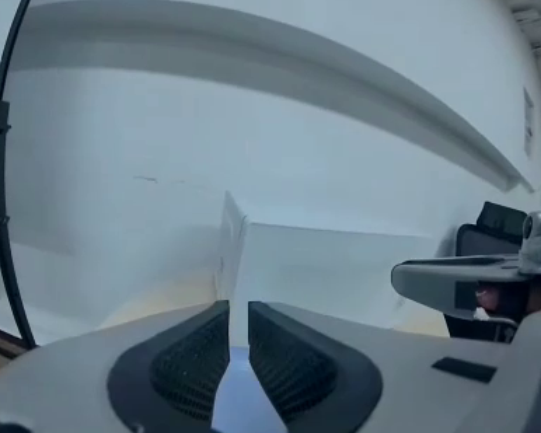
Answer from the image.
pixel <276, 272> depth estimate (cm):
32.5
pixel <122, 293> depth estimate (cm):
66.1
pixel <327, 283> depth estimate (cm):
36.3
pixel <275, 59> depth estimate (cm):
60.6
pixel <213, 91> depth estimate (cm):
58.2
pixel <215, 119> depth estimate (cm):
60.8
